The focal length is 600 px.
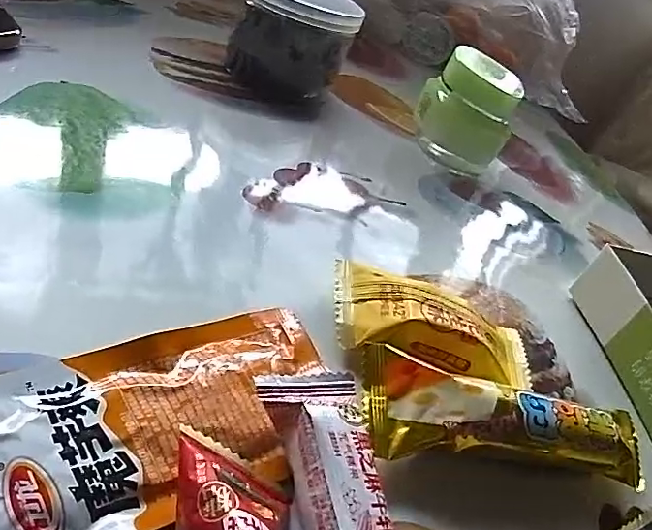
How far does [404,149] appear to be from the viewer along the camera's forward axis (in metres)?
0.348

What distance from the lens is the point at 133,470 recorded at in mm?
132

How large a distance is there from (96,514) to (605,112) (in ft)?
2.830

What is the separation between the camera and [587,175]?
0.495 metres

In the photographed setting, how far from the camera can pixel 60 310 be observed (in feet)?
0.545

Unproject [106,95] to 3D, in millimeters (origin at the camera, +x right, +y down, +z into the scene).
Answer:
(-100, -86, 269)

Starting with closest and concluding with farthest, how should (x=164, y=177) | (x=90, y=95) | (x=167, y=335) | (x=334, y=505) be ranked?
(x=334, y=505), (x=167, y=335), (x=164, y=177), (x=90, y=95)

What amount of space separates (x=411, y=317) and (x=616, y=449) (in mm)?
97

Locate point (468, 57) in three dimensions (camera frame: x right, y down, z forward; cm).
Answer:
(9.0, -12.7, 34.1)

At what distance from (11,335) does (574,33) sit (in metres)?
0.517

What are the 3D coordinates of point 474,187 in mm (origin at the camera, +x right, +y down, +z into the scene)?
(91, -49, 355)

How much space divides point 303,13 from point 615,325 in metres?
0.223

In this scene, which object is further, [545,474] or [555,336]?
[555,336]

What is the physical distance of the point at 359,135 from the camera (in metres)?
0.337

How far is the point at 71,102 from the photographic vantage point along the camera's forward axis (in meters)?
0.254

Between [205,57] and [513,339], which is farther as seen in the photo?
[205,57]

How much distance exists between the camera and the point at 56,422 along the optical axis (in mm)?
131

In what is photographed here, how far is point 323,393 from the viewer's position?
16.7cm

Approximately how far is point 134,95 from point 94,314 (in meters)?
0.148

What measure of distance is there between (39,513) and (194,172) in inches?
6.35

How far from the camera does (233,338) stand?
0.583 feet

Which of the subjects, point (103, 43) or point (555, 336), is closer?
point (555, 336)

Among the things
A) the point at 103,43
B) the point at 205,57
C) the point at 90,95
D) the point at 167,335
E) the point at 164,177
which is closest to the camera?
the point at 167,335
